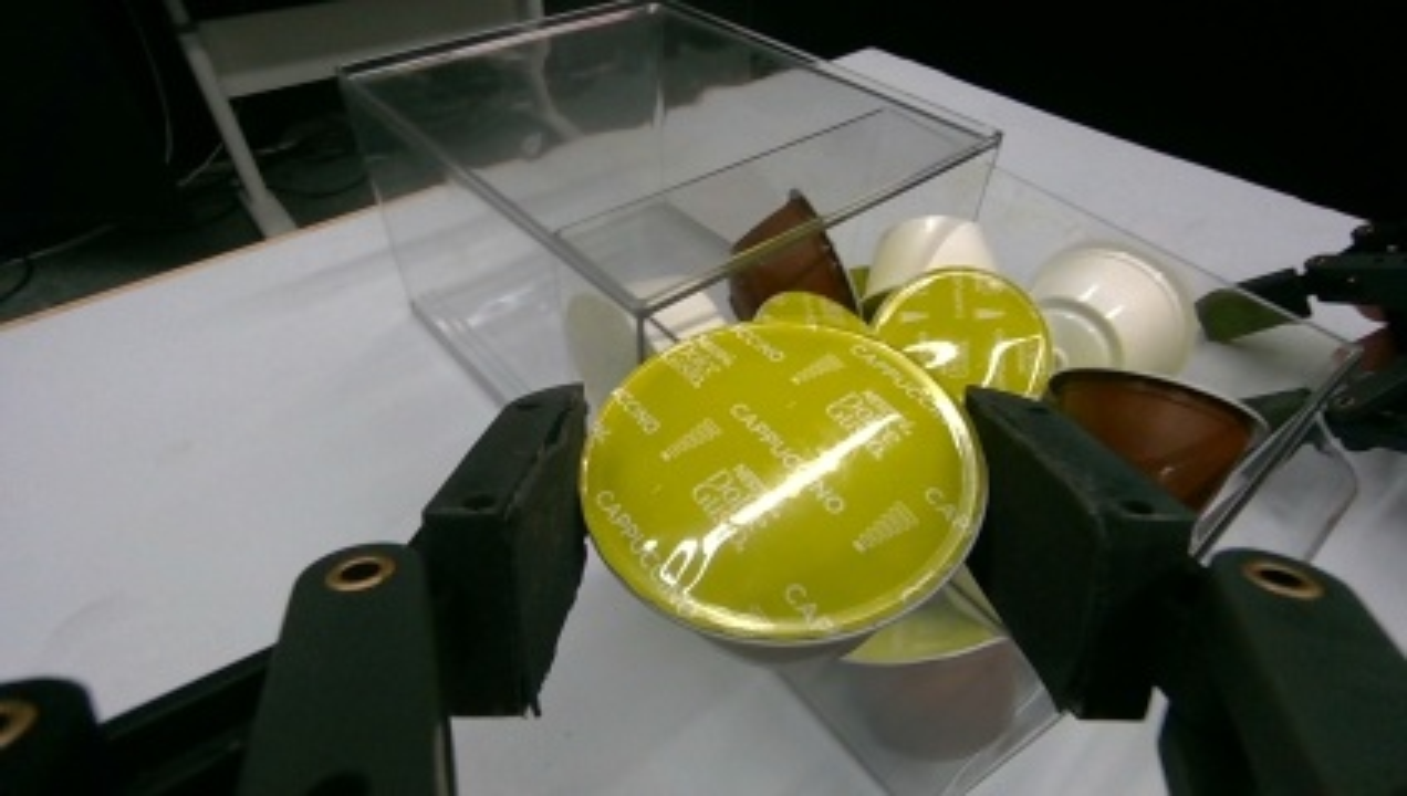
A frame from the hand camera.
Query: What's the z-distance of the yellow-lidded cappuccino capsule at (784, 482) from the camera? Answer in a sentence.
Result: It's 8.9 cm away.
